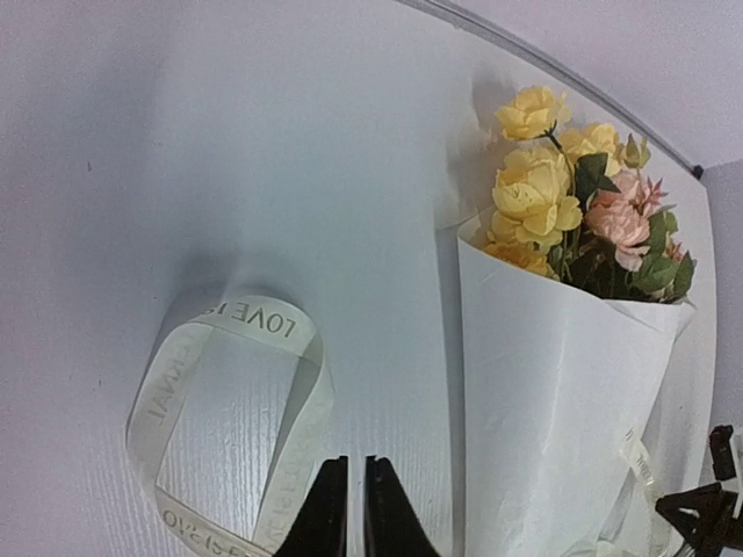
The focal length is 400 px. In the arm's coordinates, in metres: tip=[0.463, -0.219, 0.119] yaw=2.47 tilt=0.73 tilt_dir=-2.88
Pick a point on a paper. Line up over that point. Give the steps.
Paper: pixel (558, 393)
Going straight down, the gripper lands at: (260, 394)
Error right in the picture ≈ 0.150 m
Error up in the picture ≈ -0.005 m
Picture right, in the arm's axes = (cos(yaw), sin(yaw)) = (cos(2.47), sin(2.47)) = (-0.783, 0.622)
Picture up, in the arm's axes = (-sin(yaw), cos(yaw)) = (-0.622, -0.783)
Move = error right × picture right + error up × picture up = 0.150 × (-0.783, 0.622) + (-0.005) × (-0.622, -0.783) = (-0.114, 0.097) m
Goal = tip + move = (0.463, -0.219) + (-0.114, 0.097) = (0.349, -0.122) m
Length of the move = √((-0.114)² + 0.097²) = 0.150 m
Lined up to begin with (within 0.02 m)? 0.150 ≥ 0.02, so no
